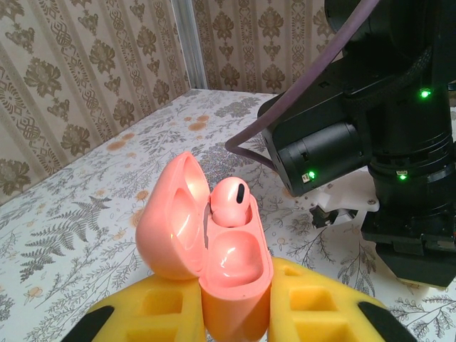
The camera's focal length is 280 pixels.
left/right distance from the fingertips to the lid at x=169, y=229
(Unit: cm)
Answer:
left by 1.6 centimeters
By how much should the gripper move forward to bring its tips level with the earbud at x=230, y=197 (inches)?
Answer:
0.7 inches
